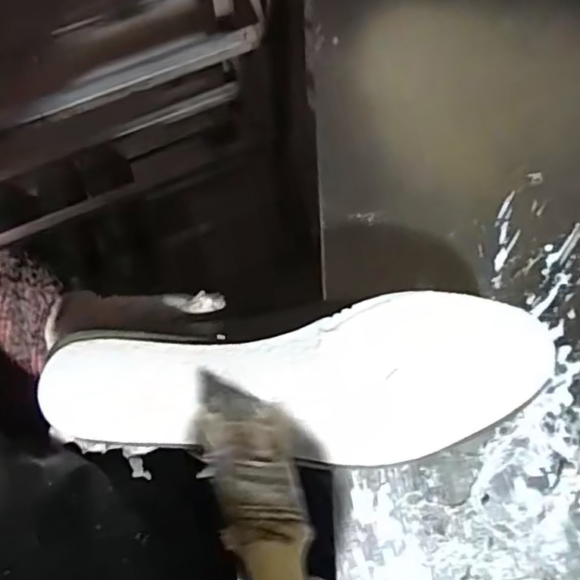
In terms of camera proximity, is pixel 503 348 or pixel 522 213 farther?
pixel 522 213

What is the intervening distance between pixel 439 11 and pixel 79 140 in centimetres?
59.5

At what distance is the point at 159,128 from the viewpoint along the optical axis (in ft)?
3.57

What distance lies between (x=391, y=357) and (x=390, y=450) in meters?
0.04

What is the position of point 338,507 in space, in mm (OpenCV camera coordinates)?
(28, 127, 328)

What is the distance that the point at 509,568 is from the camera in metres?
0.32

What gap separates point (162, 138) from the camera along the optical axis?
1.11 meters

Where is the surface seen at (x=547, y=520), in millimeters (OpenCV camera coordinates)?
(149, 133, 325)

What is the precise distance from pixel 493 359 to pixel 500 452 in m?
0.09

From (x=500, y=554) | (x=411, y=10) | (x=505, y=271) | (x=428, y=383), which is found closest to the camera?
(x=428, y=383)

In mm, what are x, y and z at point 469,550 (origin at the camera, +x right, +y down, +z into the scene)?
(102, 147, 318)

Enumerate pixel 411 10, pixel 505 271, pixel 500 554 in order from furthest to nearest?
pixel 411 10, pixel 505 271, pixel 500 554

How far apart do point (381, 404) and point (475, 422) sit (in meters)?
0.05

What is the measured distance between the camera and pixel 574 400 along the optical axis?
346 millimetres

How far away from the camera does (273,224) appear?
123.4 centimetres

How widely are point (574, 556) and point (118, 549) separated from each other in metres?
0.26

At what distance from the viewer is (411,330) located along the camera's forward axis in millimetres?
278

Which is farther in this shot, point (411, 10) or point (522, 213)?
point (411, 10)

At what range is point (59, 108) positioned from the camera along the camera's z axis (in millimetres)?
631

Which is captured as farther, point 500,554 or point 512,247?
point 512,247

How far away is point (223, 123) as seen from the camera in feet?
3.65

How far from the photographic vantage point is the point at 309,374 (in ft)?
0.91

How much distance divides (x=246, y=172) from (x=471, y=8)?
772 millimetres
